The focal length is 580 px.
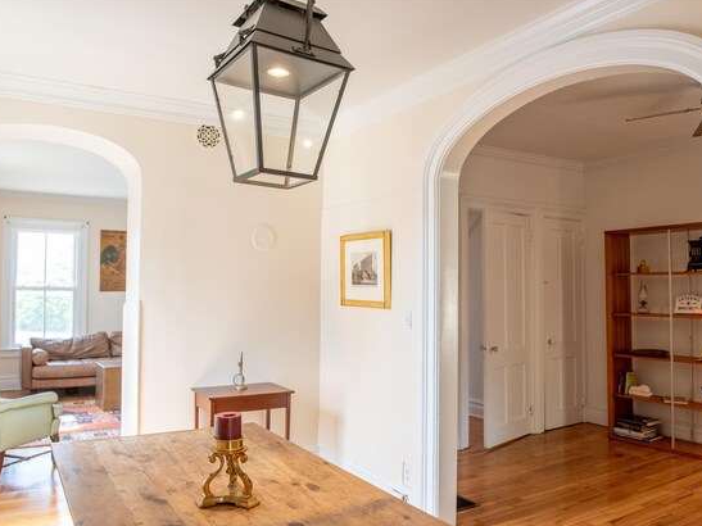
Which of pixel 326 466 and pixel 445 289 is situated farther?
pixel 445 289

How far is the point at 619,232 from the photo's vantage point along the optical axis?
5.74 m

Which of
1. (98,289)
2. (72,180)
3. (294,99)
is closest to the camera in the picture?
(294,99)

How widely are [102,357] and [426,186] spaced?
238 inches

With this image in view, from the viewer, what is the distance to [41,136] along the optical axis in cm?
393

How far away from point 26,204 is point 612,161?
7.40m

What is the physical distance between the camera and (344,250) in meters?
4.43

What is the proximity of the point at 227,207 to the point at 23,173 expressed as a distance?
12.2 feet

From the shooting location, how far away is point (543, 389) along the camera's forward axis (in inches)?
229

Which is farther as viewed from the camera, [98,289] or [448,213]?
[98,289]

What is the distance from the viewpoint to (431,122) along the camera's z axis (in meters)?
3.64

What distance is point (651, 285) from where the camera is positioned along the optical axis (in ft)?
19.3

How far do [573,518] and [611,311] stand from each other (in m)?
2.62

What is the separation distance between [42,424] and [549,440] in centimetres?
440

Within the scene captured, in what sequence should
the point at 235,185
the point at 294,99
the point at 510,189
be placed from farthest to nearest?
the point at 510,189 → the point at 235,185 → the point at 294,99

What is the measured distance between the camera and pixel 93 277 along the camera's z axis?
8367 mm

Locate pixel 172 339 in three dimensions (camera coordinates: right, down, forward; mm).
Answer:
(-1278, 547, 4137)

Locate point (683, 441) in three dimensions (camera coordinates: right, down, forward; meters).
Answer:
(3.03, 1.64, 5.44)

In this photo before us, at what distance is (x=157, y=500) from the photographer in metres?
1.63

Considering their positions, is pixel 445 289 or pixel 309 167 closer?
pixel 309 167

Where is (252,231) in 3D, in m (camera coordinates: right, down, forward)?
(-0.76, -0.24, 4.48)

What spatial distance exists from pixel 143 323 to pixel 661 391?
482 centimetres

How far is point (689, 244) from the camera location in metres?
5.28
